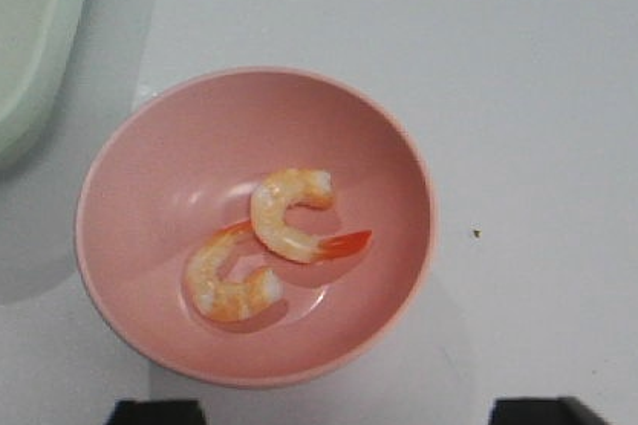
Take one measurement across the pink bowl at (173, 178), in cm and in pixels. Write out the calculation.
Real size ≈ 13.4 cm
Edge pixels: (75, 227), (435, 227)
Size in the image = 435 - 75 = 360 px
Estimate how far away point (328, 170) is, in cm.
32.9
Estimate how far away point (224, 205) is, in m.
0.33
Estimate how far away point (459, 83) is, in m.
0.38
